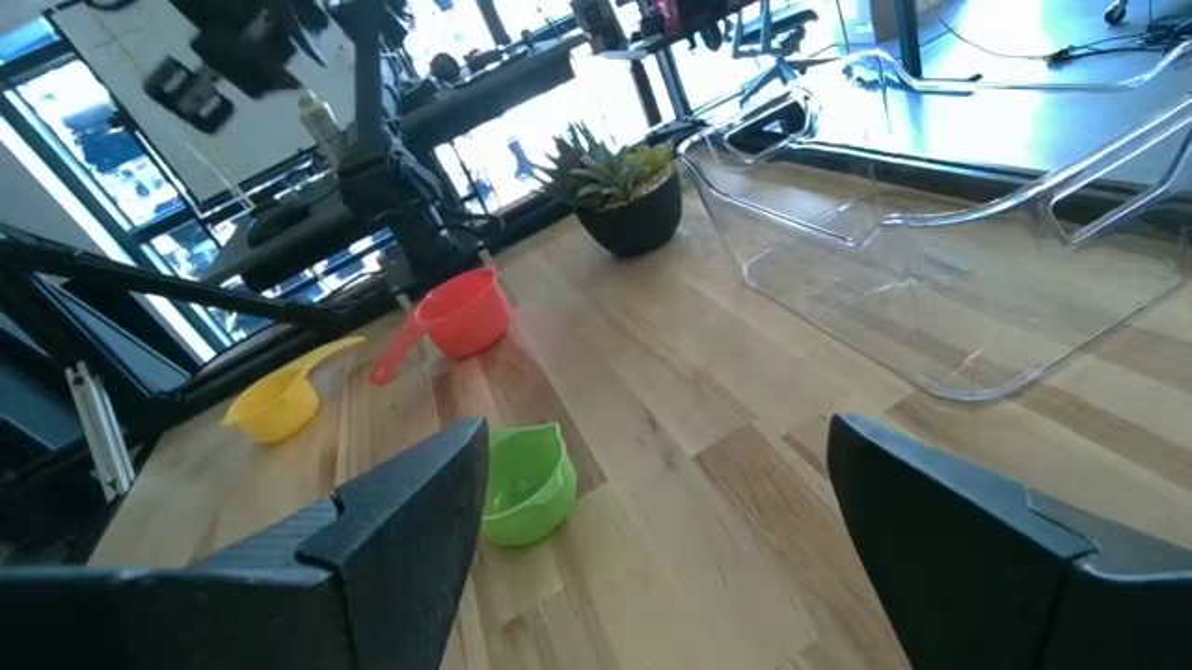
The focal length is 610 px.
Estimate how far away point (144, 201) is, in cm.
276.2
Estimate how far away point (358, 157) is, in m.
0.64
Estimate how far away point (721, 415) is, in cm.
34.8
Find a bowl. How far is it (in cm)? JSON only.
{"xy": [531, 471], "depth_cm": 35.4}
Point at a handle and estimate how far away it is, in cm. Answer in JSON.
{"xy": [386, 371], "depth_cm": 55.9}
